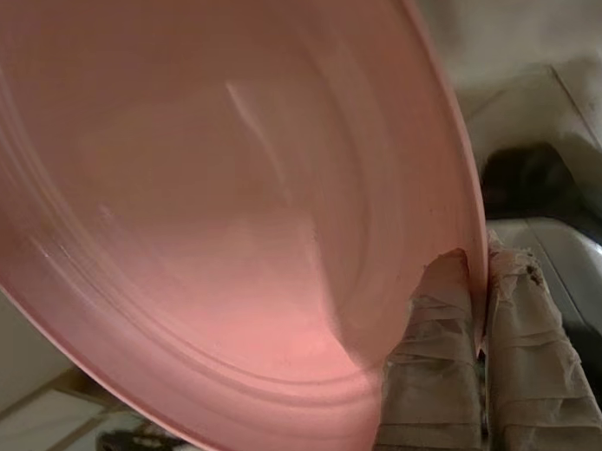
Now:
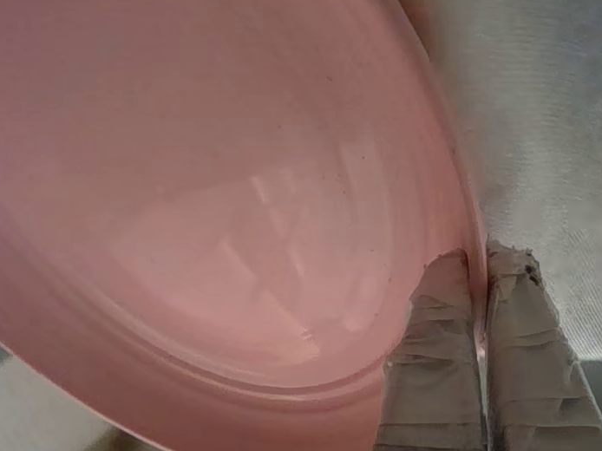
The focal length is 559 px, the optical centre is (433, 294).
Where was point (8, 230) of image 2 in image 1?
out of view
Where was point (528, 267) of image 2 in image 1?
on the gripper
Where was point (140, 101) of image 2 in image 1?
out of view
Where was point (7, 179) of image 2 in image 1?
out of view
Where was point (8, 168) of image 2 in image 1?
out of view
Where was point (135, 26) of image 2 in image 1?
out of view
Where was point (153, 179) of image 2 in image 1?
out of view
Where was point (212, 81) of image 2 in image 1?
out of view
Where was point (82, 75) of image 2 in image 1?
out of view
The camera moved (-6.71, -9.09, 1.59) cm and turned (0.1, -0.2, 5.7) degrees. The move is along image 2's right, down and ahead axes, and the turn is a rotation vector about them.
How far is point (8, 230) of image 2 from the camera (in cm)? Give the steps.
In image 1: out of view, so can't triangulate
Depth: about 21.0 cm
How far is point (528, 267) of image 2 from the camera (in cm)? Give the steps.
In image 1: it moves with the camera, so can't triangulate
Depth: about 12.0 cm
